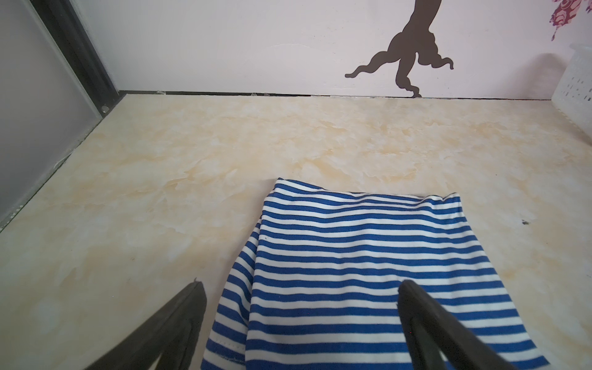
### Measure how far the striped cloth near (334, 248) is from the gripper's fingertips. Use m. Tell me briefly.
The striped cloth is 0.108m away.

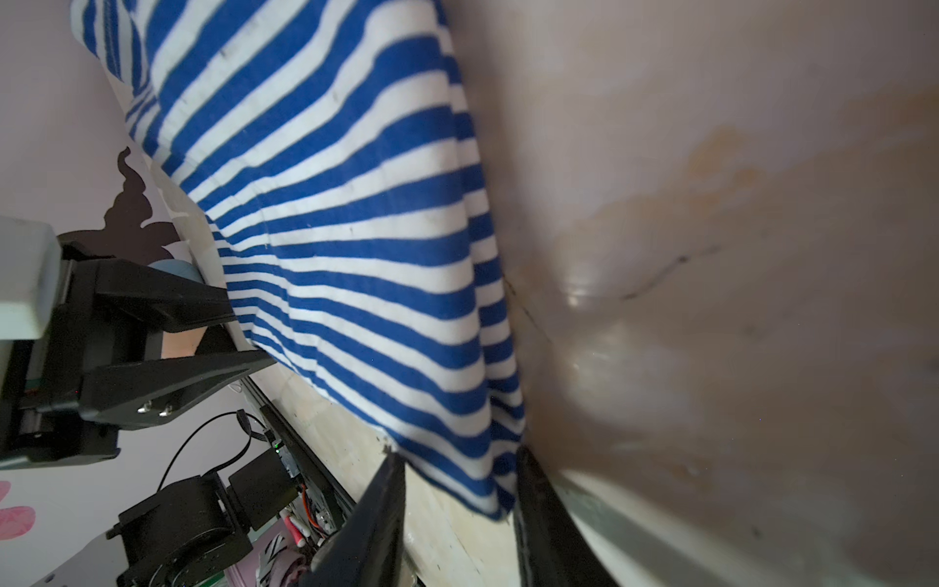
### Measure how far the striped cloth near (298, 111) is from the gripper's fingertips. Use m. Tell me briefly.
The striped cloth is 0.095m away.

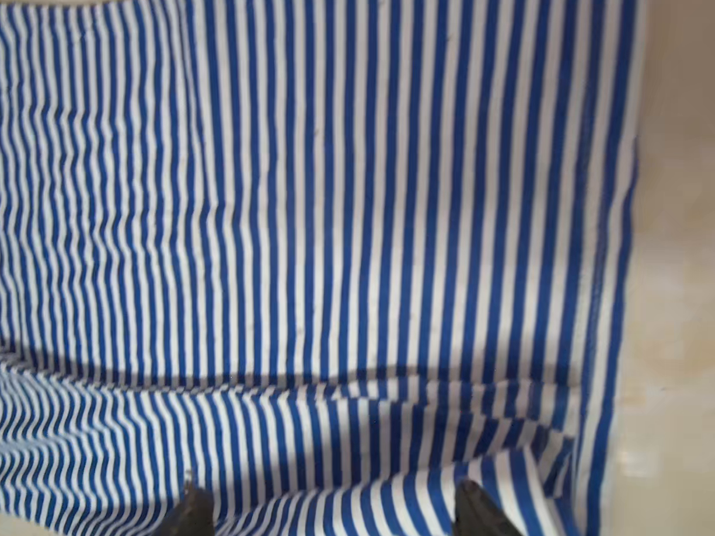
### Measure how far the striped cloth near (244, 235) is from the gripper's fingertips. Use m. Tell me briefly.
The striped cloth is 0.136m away.

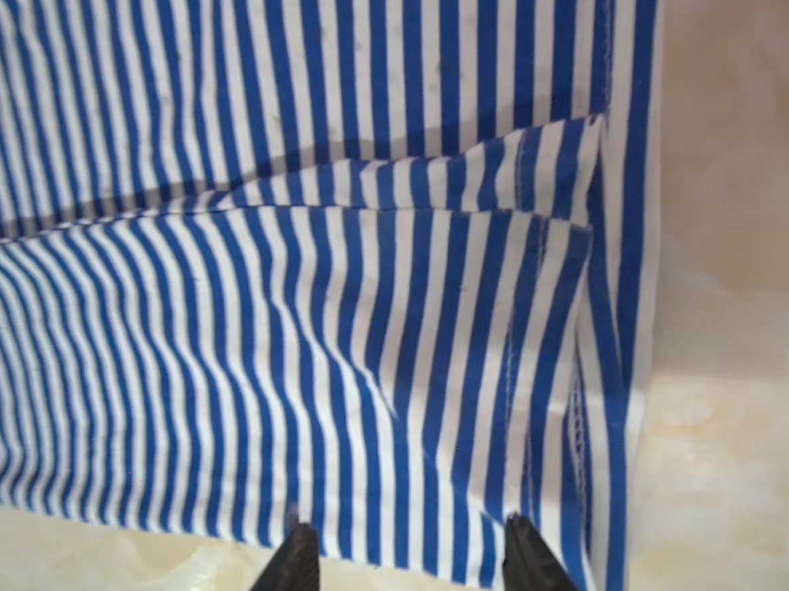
### Measure how far the striped cloth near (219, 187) is from the gripper's fingertips. Use m. Tell me briefly.
The striped cloth is 0.112m away.

